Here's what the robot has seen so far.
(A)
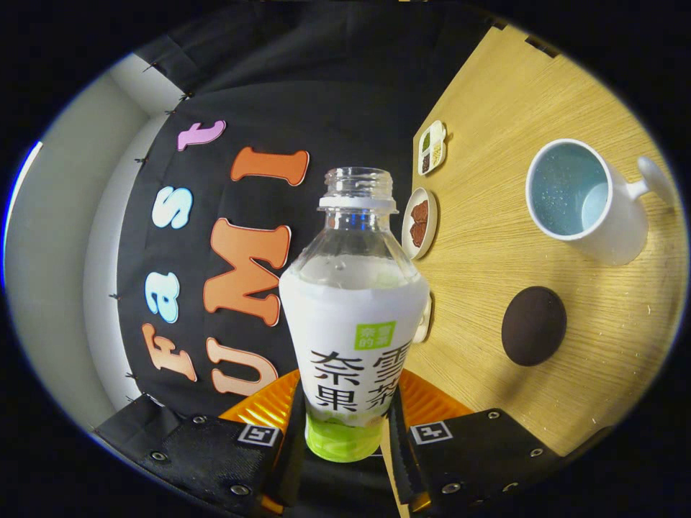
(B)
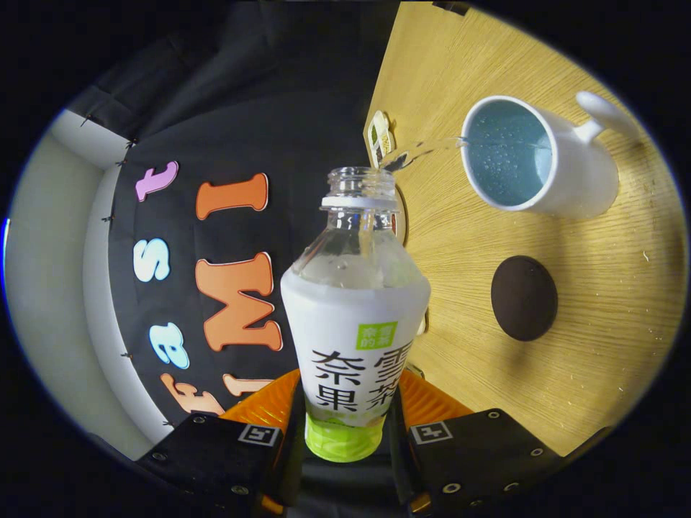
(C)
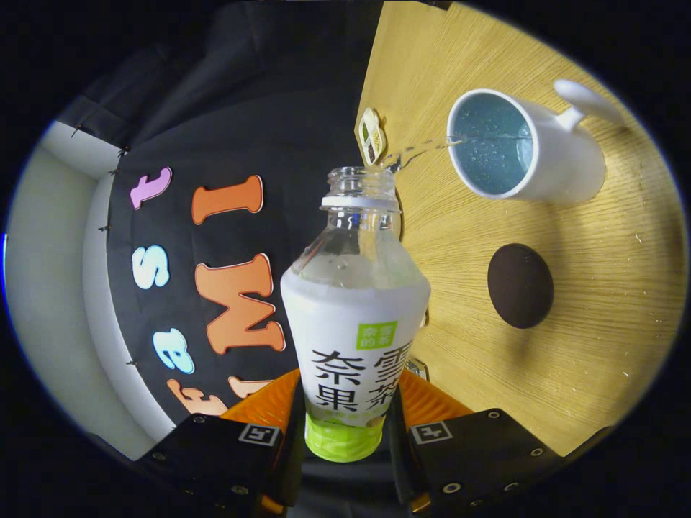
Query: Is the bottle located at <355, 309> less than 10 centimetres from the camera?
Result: yes
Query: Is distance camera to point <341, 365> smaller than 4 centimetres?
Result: no
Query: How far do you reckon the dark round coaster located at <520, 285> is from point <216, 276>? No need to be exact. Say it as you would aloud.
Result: seventy-five centimetres
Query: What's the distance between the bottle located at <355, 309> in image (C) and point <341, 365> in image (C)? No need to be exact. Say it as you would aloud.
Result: three centimetres
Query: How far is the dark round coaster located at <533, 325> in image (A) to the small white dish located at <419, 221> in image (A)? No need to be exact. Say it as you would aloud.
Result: forty-one centimetres
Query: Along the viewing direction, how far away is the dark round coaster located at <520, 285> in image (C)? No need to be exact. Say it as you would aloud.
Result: eighteen centimetres
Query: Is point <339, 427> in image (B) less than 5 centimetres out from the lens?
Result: no
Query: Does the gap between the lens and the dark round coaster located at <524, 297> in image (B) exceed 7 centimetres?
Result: yes
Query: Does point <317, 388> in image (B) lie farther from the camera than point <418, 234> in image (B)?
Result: no
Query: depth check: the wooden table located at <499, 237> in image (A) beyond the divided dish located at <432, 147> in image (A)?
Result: no
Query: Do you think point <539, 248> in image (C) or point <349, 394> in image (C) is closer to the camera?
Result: point <349, 394> in image (C)
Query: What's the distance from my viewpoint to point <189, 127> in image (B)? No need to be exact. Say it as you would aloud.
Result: seventy-one centimetres
